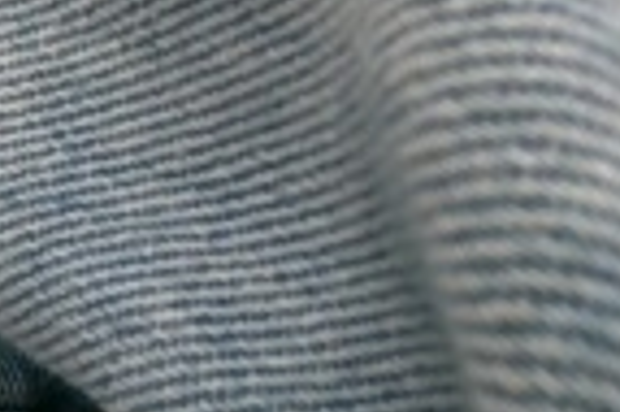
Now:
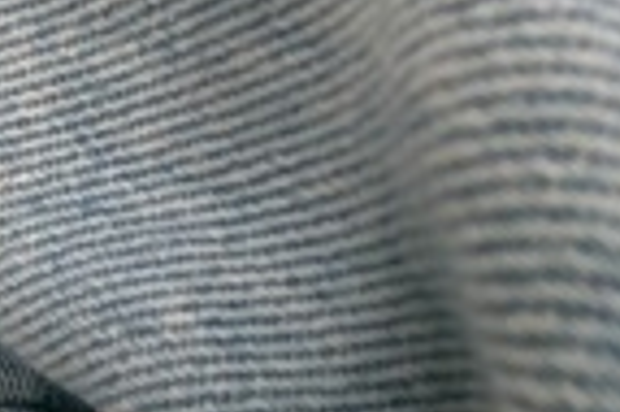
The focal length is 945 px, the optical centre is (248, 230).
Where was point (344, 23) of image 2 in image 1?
moved
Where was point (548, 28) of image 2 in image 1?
moved
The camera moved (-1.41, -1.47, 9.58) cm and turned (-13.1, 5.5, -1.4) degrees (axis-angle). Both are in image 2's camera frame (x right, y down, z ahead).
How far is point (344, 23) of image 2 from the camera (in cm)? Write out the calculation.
Match in image 1: it moved, so can't triangulate
Depth ≈ 6.7 cm
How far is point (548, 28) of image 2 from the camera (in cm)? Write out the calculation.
Match in image 1: it moved, so can't triangulate
Depth ≈ 5.8 cm
